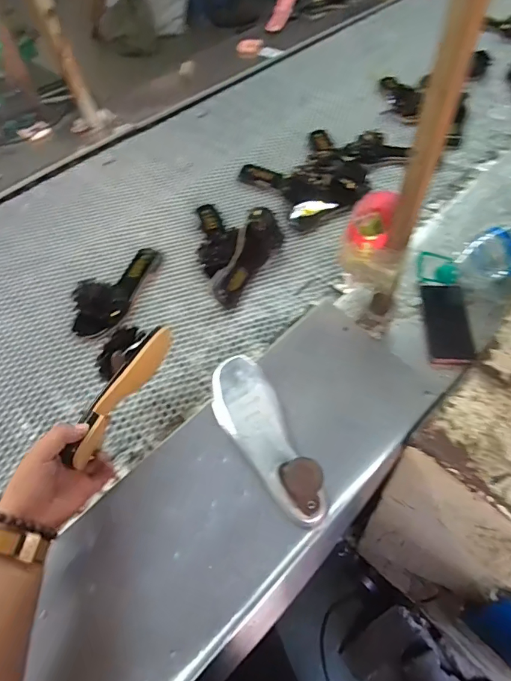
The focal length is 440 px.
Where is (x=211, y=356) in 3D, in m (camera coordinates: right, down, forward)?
(-0.078, 0.029, 0.782)

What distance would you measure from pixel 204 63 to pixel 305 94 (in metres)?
0.43

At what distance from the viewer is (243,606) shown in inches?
20.61

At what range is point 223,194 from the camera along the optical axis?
3.406ft

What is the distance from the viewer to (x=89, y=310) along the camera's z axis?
82.2 centimetres

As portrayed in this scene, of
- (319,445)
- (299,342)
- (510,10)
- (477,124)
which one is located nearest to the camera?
(319,445)

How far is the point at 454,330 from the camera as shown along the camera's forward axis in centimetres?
74.1

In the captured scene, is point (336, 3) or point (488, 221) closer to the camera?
point (488, 221)

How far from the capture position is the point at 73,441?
1.650ft

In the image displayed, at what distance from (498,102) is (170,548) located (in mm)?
1366

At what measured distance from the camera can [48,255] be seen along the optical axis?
3.164ft

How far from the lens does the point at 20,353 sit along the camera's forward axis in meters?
0.83

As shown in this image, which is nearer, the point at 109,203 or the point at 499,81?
the point at 109,203

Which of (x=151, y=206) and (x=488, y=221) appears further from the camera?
(x=151, y=206)

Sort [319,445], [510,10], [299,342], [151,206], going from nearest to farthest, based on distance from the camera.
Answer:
[319,445] < [299,342] < [151,206] < [510,10]

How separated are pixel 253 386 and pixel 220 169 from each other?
666mm

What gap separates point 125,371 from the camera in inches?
22.68

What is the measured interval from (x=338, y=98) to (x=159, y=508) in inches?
49.60

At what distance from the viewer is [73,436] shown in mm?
500

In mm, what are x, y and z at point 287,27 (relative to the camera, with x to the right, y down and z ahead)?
(113, -1121, 1562)

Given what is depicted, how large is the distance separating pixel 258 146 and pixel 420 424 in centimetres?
83.4

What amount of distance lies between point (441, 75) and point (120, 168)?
2.898ft

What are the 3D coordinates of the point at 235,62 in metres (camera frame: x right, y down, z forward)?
(-0.069, -0.980, 1.537)
